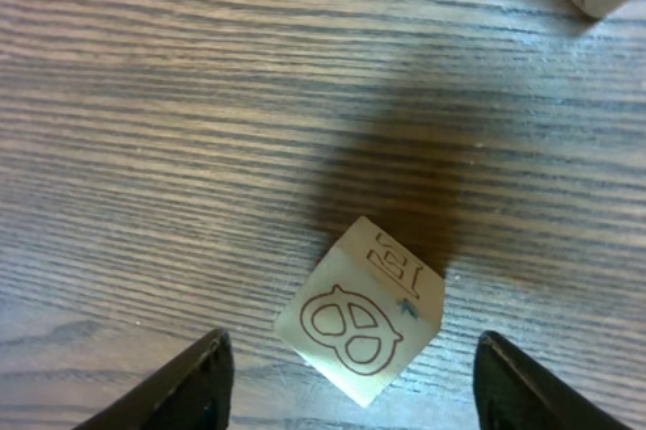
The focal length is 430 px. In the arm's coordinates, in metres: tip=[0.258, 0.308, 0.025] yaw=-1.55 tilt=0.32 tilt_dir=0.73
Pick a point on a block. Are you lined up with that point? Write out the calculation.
Block: pixel (359, 321)
Going straight down, the gripper lands at: (350, 353)
Gap right in the image ≈ 0.001 m
Gap up in the image ≈ 0.008 m
Image right, in the arm's axes = (cos(yaw), sin(yaw)) = (cos(-1.55), sin(-1.55)) = (0.021, -1.000)
Image up, in the arm's axes = (-sin(yaw), cos(yaw)) = (1.000, 0.021)
Move = gap right · image right + gap up · image up = 0.001 · (0.021, -1.000) + 0.008 · (1.000, 0.021) = (0.008, -0.001) m
New position = tip + move = (0.258, 0.308) + (0.008, -0.001) = (0.266, 0.307) m
Distance to move = √(0.008² + (-0.001)²) = 0.008 m
Lined up (within 0.02 m)? 0.008 < 0.02, so yes
